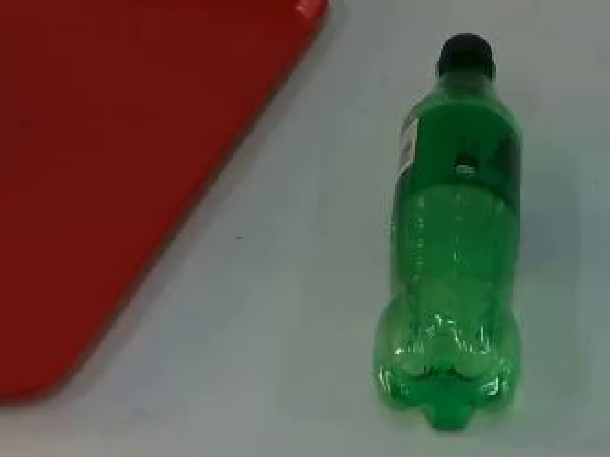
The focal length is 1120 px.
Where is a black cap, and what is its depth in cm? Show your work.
Pixel: (465, 50)
Edges: (442, 53), (491, 56)
Size in the image = √((491 - 442)² + (56 - 53)²) = 49 px
Actual size ≈ 2.6 cm
Distance = focal length × actual size / size in the image = 1120 × 2.6 / 49 = 59.4 cm
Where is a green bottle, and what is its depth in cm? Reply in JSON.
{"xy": [445, 344], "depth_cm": 45.0}
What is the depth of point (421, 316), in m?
0.46
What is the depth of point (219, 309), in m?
0.53
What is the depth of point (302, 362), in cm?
50.9
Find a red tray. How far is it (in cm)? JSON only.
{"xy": [83, 55], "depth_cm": 65.6}
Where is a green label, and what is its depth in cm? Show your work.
Pixel: (462, 142)
Edges: (401, 145), (518, 158)
Size in the image = √((518 - 401)² + (158 - 145)²) = 118 px
Actual size ≈ 5.6 cm
Distance = focal length × actual size / size in the image = 1120 × 5.6 / 118 = 53.2 cm
